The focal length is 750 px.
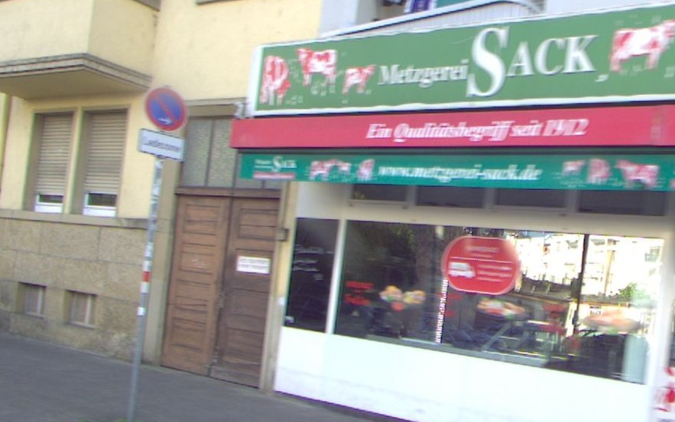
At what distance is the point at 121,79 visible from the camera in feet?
40.2

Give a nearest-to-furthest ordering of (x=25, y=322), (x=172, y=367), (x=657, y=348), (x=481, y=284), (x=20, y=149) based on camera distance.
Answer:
(x=657, y=348)
(x=481, y=284)
(x=172, y=367)
(x=25, y=322)
(x=20, y=149)

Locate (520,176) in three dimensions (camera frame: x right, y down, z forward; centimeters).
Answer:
(162, -31, 663)

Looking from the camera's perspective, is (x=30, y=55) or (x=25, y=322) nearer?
(x=30, y=55)

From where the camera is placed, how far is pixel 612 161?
608cm

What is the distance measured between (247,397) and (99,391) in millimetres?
1650

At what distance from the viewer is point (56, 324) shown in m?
13.3

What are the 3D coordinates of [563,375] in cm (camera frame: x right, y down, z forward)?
(224, 156, 717)

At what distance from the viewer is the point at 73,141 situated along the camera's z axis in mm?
13729

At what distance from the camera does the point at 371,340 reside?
8.90 m

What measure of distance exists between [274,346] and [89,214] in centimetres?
501

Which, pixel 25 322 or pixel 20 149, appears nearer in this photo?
pixel 25 322

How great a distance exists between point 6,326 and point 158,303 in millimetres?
3959

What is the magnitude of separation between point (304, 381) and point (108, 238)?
4.59m

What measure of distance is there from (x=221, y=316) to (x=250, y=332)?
0.59 meters

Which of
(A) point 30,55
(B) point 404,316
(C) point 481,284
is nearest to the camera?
(C) point 481,284

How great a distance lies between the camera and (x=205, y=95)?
38.2 feet

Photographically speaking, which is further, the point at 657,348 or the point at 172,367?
the point at 172,367

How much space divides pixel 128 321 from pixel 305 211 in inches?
149

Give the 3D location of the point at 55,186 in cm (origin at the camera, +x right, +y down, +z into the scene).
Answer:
(-465, -31, 1424)

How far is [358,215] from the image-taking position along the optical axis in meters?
9.33

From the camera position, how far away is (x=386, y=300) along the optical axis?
8.82 meters

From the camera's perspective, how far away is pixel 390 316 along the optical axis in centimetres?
1017
